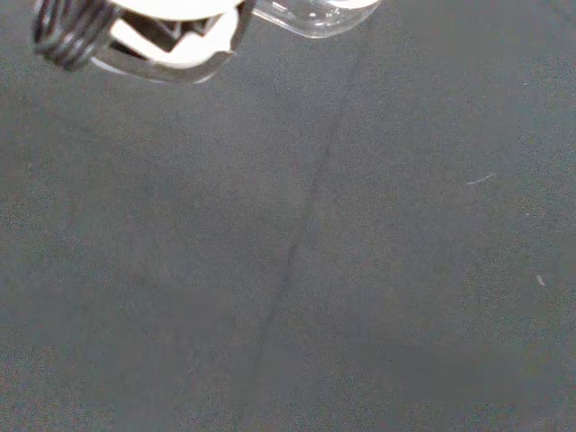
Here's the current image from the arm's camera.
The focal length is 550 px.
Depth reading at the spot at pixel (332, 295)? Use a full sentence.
From the lens, the spot at pixel (332, 295) is about 336 mm away.
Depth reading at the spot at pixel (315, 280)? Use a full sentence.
From the lens, the spot at pixel (315, 280) is about 334 mm away.
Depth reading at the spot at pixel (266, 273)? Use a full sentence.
From the lens, the spot at pixel (266, 273) is about 321 mm away.
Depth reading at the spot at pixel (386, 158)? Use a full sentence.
From the lens, the spot at pixel (386, 158) is about 386 mm away.
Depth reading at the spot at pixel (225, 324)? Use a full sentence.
From the lens, the spot at pixel (225, 324) is about 301 mm away.
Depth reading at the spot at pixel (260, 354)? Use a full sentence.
From the lens, the spot at pixel (260, 354) is about 305 mm away.
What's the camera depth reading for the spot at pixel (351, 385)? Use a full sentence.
The spot at pixel (351, 385) lies at roughly 325 mm from the camera.
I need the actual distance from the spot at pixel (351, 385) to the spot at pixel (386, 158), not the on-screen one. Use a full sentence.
A string stretched from the spot at pixel (351, 385) to the spot at pixel (386, 158) would measure 156 mm.
